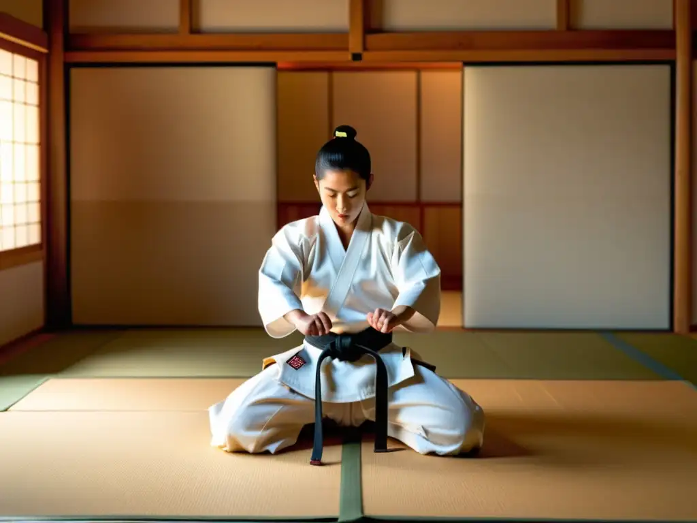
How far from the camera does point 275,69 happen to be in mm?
6113

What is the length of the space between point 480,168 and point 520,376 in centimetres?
196

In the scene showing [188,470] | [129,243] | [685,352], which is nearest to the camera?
[188,470]

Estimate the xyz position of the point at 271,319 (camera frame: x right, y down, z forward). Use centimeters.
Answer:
(-27, 20, 313)

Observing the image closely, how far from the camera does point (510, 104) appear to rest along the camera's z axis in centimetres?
604

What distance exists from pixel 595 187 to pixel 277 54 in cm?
234

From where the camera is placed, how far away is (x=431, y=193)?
338 inches

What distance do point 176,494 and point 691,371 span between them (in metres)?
3.04

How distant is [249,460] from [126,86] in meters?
3.76

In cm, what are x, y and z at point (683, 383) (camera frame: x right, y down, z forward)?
(163, 59, 435)

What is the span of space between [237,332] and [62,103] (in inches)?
77.3

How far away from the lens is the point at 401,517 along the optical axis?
98.7 inches

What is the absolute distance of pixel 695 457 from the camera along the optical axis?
3.11 m

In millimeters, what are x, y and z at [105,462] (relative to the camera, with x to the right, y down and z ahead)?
(-819, 676, 3021)

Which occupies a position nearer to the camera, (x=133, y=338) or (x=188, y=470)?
(x=188, y=470)

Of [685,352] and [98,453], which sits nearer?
[98,453]

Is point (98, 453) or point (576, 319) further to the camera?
point (576, 319)

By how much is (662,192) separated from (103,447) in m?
4.32

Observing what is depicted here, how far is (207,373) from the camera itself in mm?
4609

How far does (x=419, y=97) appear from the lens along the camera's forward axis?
8.46m

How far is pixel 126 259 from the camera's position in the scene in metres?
6.21

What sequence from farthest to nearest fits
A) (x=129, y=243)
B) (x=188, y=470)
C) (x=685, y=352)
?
(x=129, y=243), (x=685, y=352), (x=188, y=470)

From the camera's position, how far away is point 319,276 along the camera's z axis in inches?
127
